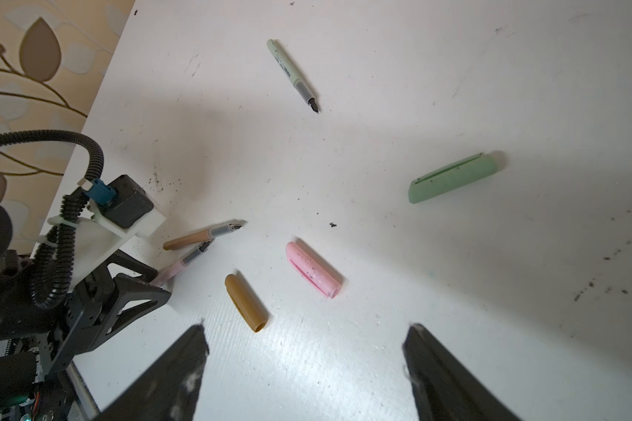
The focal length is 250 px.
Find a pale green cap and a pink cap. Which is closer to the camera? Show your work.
Pale green cap: pixel (453, 178), depth ≈ 17.9 cm
Pink cap: pixel (312, 269), depth ≈ 20.9 cm
Comparison: 17.9 < 20.9
Closer to the camera: pale green cap
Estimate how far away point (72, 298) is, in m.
0.213
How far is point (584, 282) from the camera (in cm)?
14.3
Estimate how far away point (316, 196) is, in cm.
23.5
